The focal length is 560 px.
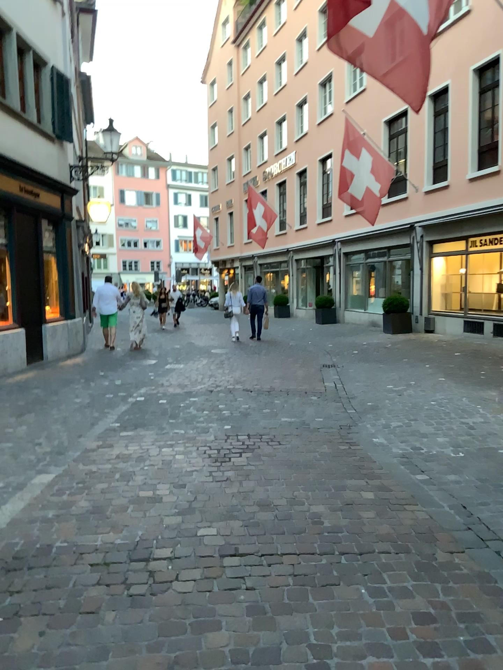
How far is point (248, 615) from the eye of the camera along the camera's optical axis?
2299mm

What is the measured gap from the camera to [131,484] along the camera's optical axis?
3908 mm

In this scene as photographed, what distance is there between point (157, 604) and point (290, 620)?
0.58 m

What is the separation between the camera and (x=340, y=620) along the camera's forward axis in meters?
2.26

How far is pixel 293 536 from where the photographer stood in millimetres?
3045

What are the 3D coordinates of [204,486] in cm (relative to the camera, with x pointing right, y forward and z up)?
(-32, 384, -109)

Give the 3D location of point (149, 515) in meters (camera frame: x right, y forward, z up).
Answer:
(-0.61, 3.38, -1.13)

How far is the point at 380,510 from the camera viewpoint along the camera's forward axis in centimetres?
341

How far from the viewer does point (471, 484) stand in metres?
3.85

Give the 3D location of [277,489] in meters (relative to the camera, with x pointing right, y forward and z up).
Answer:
(0.18, 3.78, -1.09)

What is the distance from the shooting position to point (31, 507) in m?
3.57

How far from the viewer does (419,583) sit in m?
2.55

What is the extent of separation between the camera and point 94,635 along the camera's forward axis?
7.25 feet

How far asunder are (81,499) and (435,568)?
2211 millimetres
